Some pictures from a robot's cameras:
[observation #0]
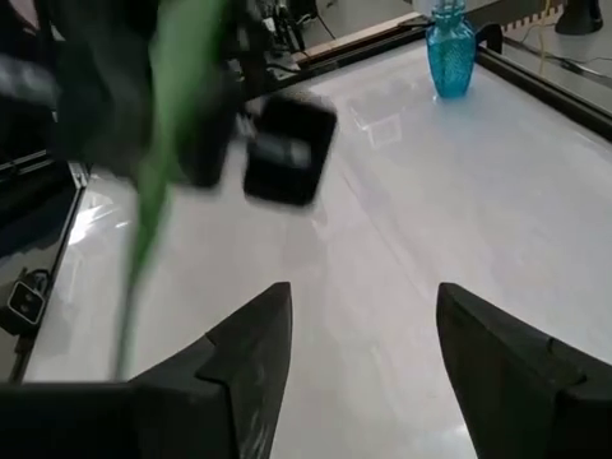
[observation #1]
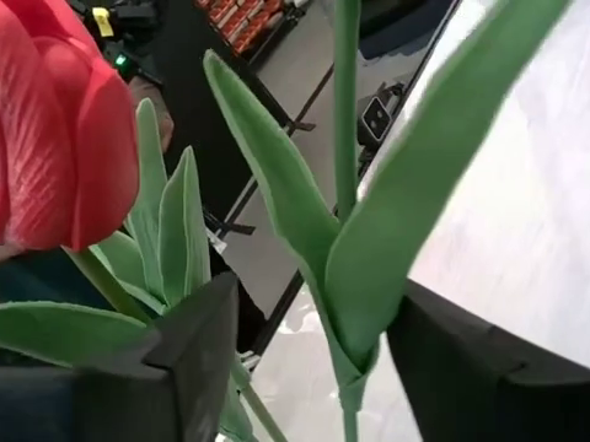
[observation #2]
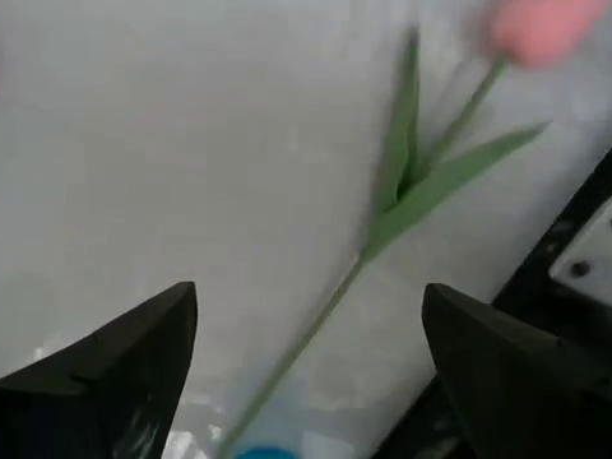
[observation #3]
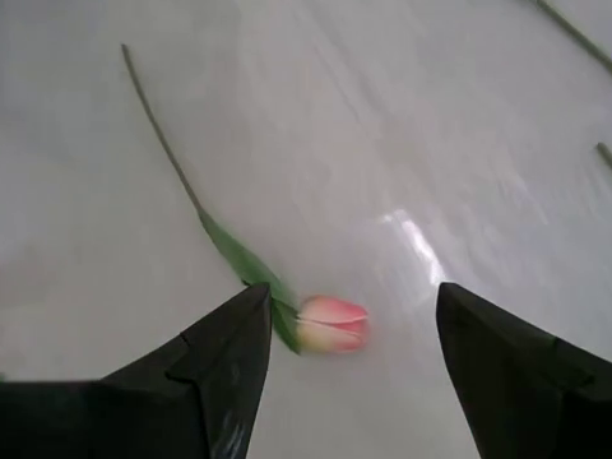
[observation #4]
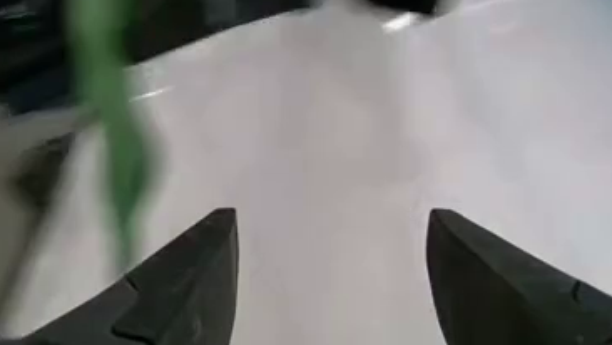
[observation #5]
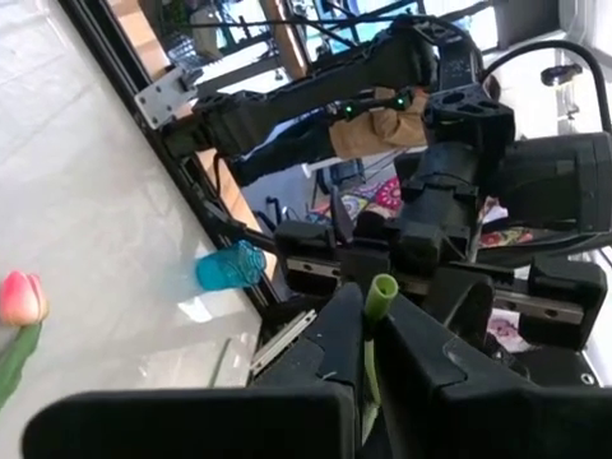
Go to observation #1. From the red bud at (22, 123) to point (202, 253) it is 0.062 m.
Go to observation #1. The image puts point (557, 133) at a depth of 0.374 m.
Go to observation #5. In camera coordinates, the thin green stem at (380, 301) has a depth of 0.088 m.
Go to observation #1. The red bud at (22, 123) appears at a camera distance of 0.057 m.
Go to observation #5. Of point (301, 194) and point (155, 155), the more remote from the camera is point (301, 194).
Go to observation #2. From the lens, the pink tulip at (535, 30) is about 0.176 m away.
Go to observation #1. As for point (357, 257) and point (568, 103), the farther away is point (568, 103).
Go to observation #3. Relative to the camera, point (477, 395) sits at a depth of 0.083 m.
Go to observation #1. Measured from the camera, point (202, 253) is 0.113 m away.
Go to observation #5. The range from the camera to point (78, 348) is 0.413 m.
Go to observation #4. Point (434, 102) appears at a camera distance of 0.515 m.
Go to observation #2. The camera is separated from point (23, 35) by 0.167 m.
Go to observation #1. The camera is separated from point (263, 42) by 3.458 m.
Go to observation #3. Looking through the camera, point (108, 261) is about 0.317 m away.
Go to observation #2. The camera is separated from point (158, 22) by 0.173 m.
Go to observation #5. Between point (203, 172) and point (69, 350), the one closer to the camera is point (69, 350).
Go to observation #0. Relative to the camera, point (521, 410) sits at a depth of 0.065 m.
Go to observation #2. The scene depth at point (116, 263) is 0.215 m.
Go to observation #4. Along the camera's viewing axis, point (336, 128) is 0.523 m out.
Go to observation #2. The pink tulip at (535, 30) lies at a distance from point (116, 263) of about 0.222 m.
